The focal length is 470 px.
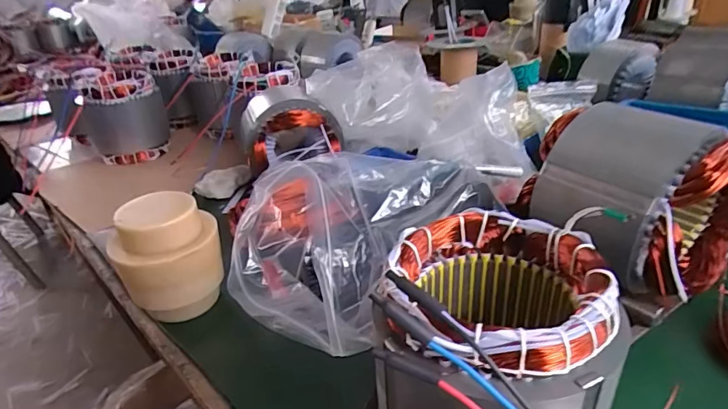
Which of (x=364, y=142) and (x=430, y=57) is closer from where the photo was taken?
(x=364, y=142)

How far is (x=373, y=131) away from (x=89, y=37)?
199.2 centimetres

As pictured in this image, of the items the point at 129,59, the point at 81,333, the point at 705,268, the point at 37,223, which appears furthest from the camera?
the point at 37,223

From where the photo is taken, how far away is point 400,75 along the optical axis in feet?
2.655

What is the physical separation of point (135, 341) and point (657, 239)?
1686 millimetres

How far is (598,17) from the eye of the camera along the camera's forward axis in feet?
3.449

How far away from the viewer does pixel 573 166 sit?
0.440 m

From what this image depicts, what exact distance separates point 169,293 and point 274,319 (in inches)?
5.10

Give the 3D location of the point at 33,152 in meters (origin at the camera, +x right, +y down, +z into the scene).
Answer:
(-0.786, -0.122, 1.122)

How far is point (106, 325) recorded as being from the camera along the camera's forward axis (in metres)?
1.706

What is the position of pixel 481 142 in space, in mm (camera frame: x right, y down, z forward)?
(177, -93, 730)

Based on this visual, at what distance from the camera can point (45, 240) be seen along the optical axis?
7.511 feet

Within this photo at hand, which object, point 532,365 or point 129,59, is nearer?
point 532,365

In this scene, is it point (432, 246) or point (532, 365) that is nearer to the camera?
point (532, 365)

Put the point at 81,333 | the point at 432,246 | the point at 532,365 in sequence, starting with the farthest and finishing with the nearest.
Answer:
the point at 81,333, the point at 432,246, the point at 532,365

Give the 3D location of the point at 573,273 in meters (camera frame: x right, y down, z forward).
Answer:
(0.140, 0.047, 0.319)

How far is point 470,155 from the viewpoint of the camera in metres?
0.749

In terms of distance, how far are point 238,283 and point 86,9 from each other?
5.195 ft

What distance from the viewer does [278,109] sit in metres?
0.745

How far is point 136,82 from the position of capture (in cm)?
93.8

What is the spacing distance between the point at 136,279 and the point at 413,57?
1.679 feet

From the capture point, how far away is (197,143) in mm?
1022

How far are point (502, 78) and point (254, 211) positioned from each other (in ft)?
1.300
